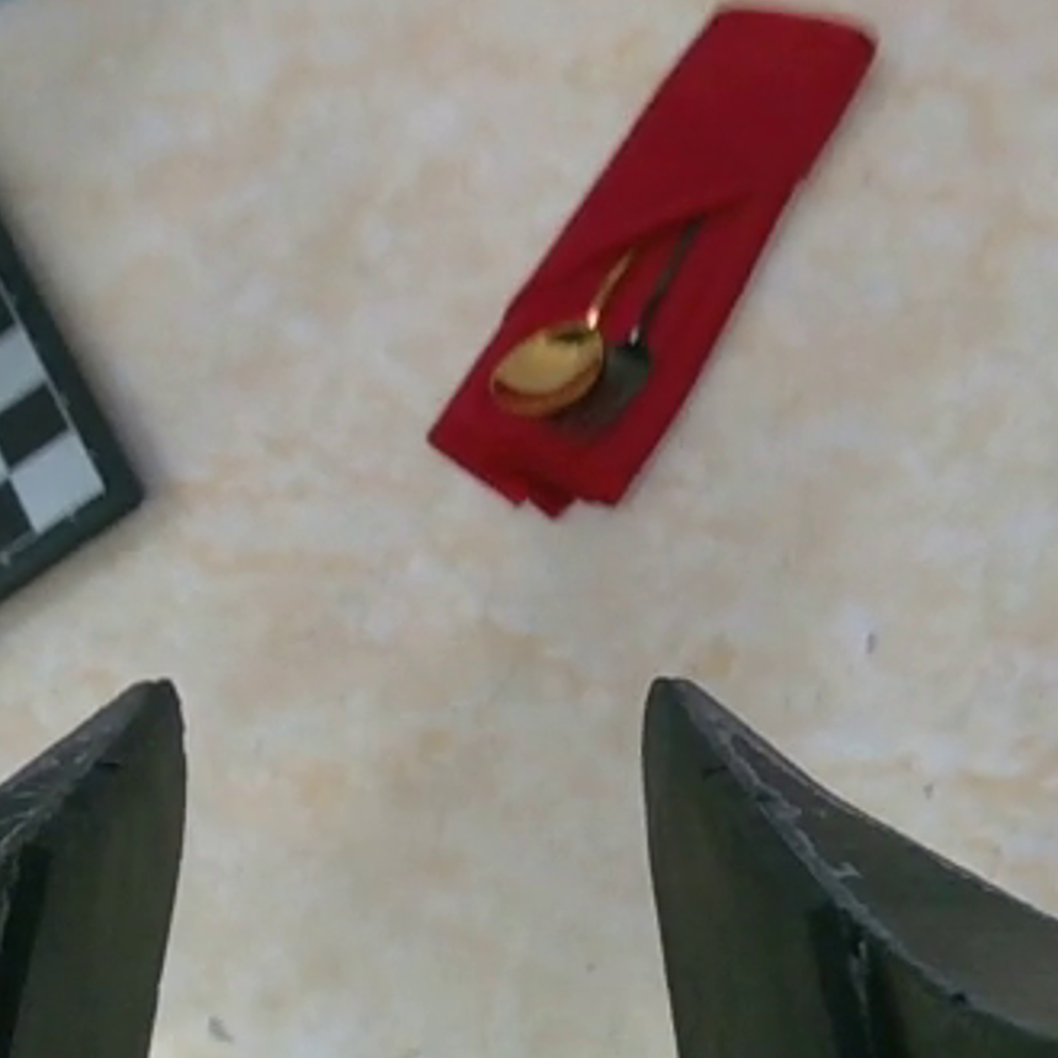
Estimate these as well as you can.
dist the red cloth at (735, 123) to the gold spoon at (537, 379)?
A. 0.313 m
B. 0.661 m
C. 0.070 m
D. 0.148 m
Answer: D
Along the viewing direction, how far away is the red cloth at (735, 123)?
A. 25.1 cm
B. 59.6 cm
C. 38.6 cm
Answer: B
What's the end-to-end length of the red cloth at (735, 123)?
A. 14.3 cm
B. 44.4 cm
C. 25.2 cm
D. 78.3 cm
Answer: C
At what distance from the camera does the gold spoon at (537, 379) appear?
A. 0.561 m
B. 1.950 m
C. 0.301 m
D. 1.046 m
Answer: A
